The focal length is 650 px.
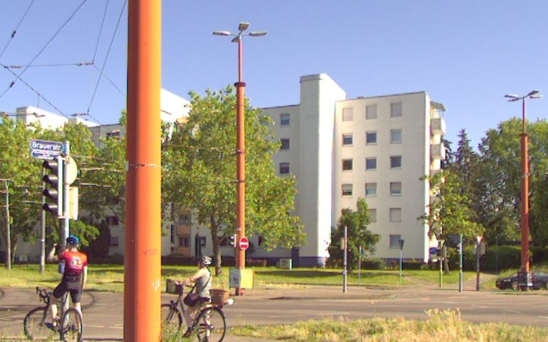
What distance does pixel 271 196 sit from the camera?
57787 millimetres

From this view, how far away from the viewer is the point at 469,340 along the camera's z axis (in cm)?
1147

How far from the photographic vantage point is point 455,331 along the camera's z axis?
39.8 ft

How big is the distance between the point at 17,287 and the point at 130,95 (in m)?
26.1

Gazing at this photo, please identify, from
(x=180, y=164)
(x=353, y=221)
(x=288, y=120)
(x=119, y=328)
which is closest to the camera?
(x=119, y=328)

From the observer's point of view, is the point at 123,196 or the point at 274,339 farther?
the point at 274,339

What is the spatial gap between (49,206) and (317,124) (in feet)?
202

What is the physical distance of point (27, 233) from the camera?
234 ft

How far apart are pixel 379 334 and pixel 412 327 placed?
40.9 inches

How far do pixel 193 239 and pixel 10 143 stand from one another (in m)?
30.0

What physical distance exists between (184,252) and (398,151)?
2626 cm

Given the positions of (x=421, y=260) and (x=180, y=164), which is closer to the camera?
(x=180, y=164)

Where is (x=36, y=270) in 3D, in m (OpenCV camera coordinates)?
(-16.69, 6.62, 43.49)

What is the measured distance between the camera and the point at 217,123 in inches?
2414

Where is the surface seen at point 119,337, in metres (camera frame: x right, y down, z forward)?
(-1.80, 1.86, 7.29)

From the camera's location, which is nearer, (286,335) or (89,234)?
(286,335)

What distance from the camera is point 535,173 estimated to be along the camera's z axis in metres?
83.0

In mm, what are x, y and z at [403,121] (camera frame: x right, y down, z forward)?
(13655, -4960, 74162)

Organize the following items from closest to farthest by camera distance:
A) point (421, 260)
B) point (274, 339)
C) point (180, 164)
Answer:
1. point (274, 339)
2. point (180, 164)
3. point (421, 260)

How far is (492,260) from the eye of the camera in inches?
2640

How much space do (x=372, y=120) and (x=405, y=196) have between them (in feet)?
29.7

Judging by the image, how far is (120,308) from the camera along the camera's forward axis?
7.30 m

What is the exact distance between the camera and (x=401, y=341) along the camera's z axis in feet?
38.8
